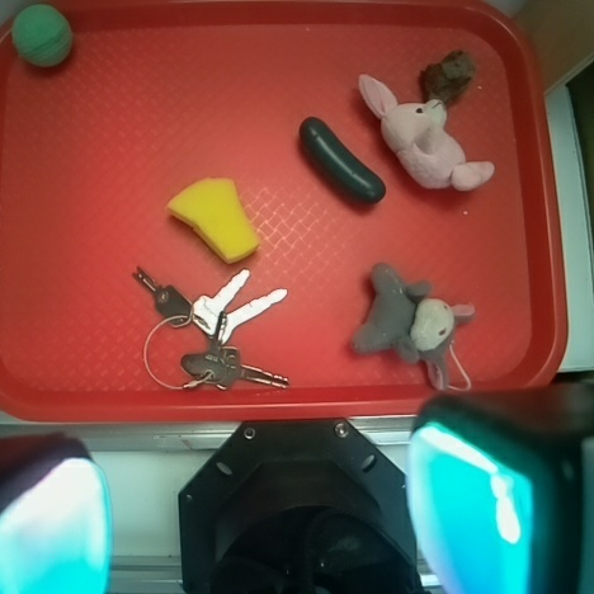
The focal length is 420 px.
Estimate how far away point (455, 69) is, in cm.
26.5
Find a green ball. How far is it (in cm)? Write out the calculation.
Location: (43, 33)
Endpoints: (12, 35), (72, 35)
Size in the image = 72 - 12 = 60 px
Actual size: about 4.0 cm
Depth = focal length * actual size / size in the image = 420 * 4.0 / 60 = 28.0 cm
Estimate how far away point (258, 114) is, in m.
0.30
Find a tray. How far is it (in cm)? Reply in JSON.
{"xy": [69, 395], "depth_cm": 27.5}
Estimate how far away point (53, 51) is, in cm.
27.6
